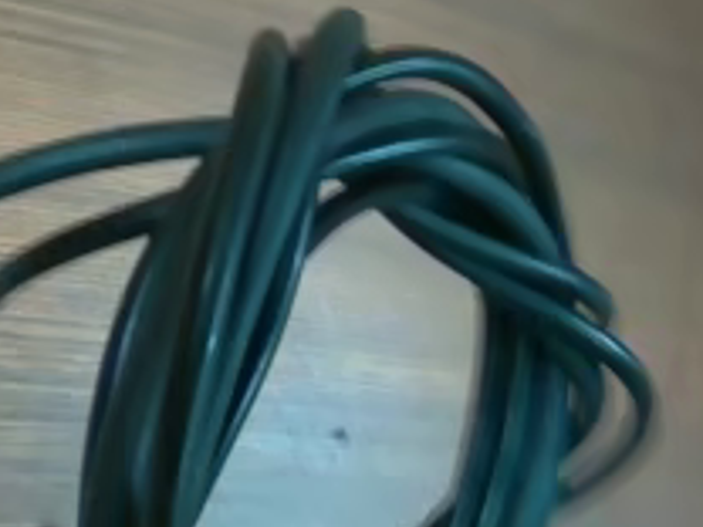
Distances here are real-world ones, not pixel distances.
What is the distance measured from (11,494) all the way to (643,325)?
303mm

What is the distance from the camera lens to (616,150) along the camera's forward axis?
0.51 meters

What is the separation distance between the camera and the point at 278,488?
1.244 feet

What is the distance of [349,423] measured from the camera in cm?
40.1

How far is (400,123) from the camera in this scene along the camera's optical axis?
0.11m

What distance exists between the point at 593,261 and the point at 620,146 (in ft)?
0.18

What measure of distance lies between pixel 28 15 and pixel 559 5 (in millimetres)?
244

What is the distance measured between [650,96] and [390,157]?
43.1cm

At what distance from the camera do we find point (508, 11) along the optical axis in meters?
0.46

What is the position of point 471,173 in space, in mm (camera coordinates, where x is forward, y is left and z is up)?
(120, -12, 9)

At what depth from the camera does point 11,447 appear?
31.4cm

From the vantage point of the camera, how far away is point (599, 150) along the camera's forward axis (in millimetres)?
498

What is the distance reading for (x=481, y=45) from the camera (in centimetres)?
45.2

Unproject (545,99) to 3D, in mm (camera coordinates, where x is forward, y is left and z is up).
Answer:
(476, -77, 67)

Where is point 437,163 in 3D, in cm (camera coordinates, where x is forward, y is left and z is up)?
(11.8, -0.8, 1.0)

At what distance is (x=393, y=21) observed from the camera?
422 millimetres
